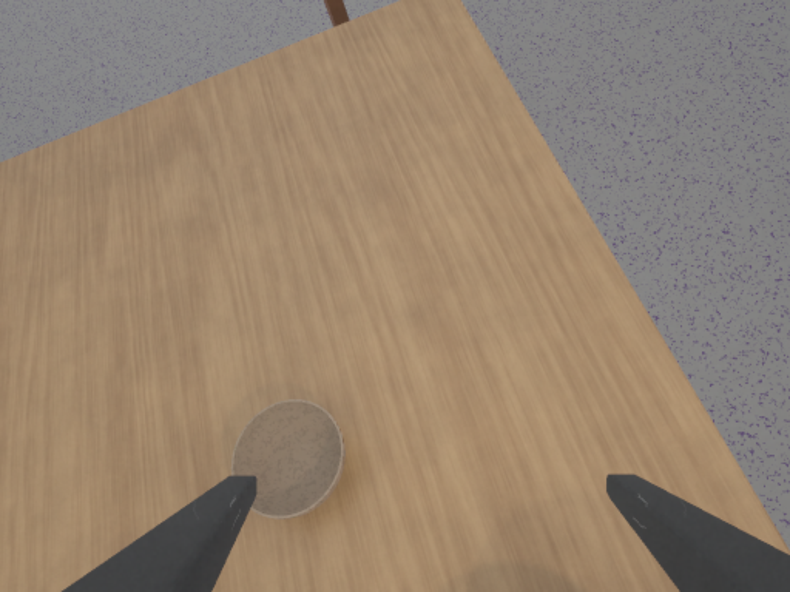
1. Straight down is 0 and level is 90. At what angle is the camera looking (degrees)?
31
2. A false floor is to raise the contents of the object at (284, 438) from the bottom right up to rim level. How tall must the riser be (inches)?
1.1
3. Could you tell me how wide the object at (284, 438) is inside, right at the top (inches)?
3.3
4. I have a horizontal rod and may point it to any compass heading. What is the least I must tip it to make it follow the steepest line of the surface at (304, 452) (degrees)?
0
